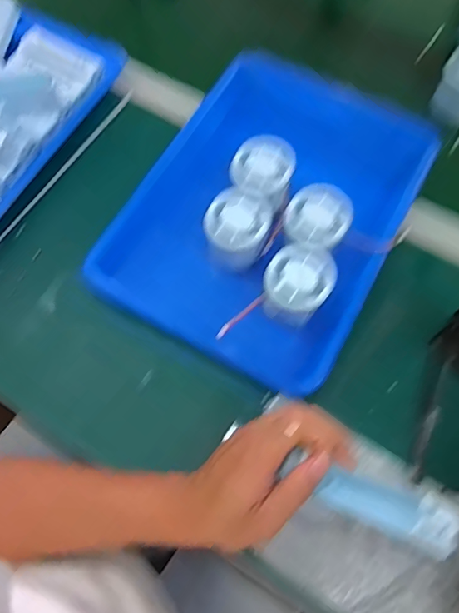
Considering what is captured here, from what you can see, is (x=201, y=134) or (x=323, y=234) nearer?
(x=323, y=234)

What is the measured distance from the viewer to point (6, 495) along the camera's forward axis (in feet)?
1.160

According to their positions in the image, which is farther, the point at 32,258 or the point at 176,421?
the point at 32,258

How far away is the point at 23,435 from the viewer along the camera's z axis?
21.89 inches

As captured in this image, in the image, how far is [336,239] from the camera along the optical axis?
0.424 m

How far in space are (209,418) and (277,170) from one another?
24.2cm

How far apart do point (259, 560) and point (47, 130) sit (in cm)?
47.3

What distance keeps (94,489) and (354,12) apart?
98.7 centimetres

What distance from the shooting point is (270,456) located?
1.059ft

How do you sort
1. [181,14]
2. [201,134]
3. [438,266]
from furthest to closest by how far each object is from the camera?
[181,14] → [201,134] → [438,266]

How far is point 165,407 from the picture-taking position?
1.416 ft

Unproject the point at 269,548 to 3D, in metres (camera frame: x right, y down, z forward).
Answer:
(0.032, 0.192, 0.370)

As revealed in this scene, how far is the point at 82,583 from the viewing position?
0.369 meters

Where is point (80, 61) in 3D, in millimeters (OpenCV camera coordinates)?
(-169, -277, 529)

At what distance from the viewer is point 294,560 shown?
369 millimetres

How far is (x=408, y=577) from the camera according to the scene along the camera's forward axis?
364 millimetres

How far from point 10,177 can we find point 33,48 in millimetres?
173

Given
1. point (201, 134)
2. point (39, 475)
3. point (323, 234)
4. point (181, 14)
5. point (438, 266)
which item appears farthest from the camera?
point (181, 14)

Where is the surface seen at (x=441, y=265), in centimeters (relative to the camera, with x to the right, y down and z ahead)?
(21.5, -4.2, 47.2)

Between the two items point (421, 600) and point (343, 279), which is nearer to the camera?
point (421, 600)

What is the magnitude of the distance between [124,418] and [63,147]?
306 millimetres

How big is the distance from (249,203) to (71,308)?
0.652 ft

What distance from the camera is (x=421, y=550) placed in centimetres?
25.7
